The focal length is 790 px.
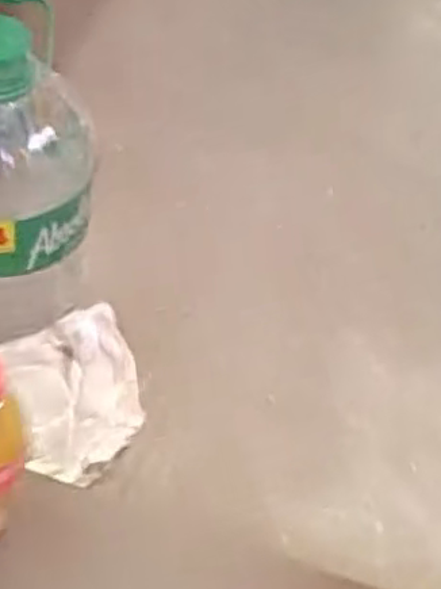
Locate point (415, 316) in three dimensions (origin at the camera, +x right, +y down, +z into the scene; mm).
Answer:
(192, 20, 820)

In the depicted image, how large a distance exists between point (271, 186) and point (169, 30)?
0.327 m

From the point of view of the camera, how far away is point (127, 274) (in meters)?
0.767

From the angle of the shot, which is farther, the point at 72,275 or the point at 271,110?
the point at 271,110

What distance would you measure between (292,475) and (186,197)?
0.315 metres

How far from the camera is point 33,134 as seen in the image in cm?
54.0

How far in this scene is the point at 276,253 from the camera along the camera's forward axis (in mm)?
834

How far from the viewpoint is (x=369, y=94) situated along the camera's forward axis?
1037mm

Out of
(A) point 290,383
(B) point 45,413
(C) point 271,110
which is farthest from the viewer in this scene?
(C) point 271,110

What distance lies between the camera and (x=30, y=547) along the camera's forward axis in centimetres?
56.2

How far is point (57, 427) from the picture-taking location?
67.3 centimetres

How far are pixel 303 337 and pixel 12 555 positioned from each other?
347mm

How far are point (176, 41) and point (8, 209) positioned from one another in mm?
580

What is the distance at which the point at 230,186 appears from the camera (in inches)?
34.64

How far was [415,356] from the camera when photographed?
2.607 feet

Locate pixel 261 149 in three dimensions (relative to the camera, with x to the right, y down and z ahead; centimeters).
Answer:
(4.7, -17.1, 93.4)

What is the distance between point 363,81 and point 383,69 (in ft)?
0.141

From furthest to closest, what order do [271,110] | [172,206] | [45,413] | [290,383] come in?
[271,110] → [172,206] → [290,383] → [45,413]

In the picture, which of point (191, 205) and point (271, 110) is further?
point (271, 110)

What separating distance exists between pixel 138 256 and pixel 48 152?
0.769 feet

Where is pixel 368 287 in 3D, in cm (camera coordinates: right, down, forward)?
(14.8, -0.8, 82.9)

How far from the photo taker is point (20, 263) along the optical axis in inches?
23.85

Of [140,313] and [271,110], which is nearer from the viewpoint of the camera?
[140,313]
